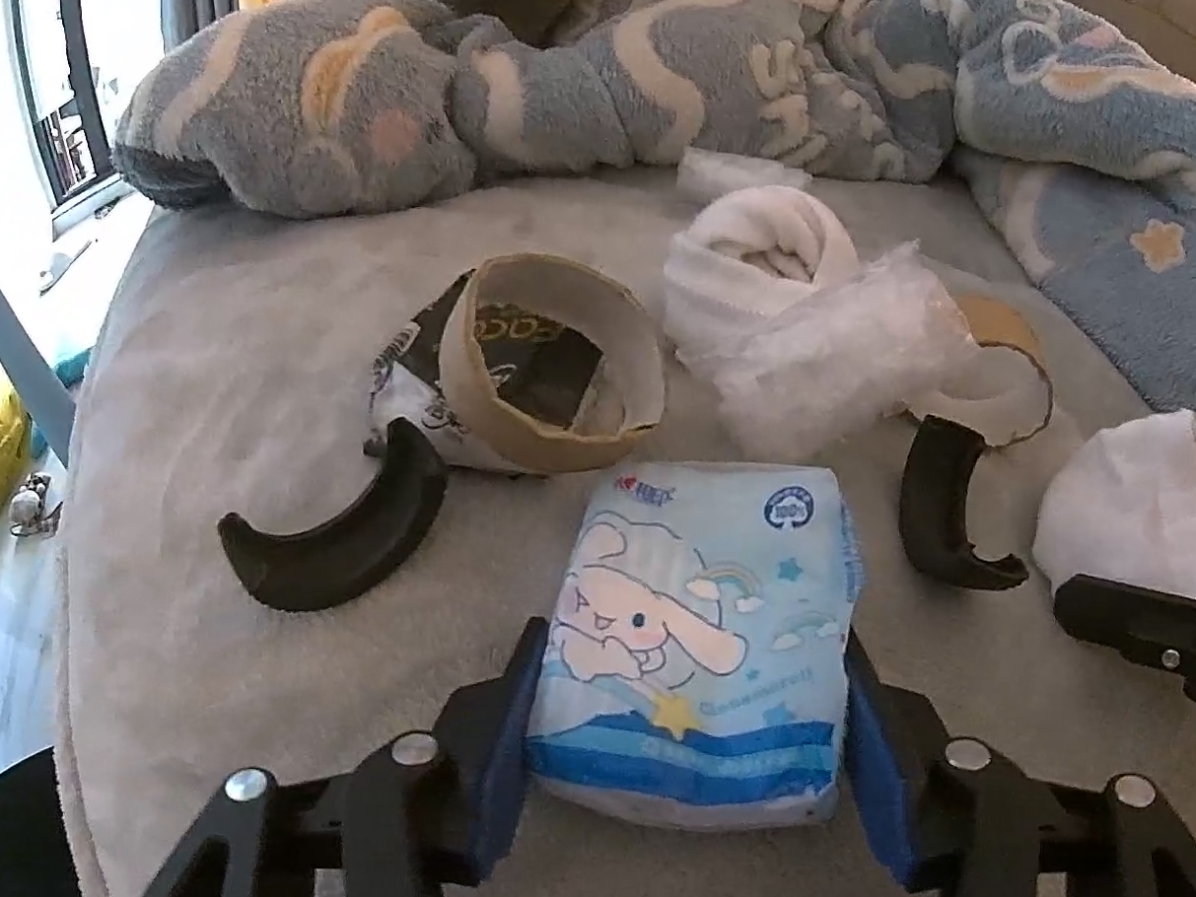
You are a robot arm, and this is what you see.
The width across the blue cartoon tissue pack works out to 2.1 inches.
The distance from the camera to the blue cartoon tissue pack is 3.8 inches.
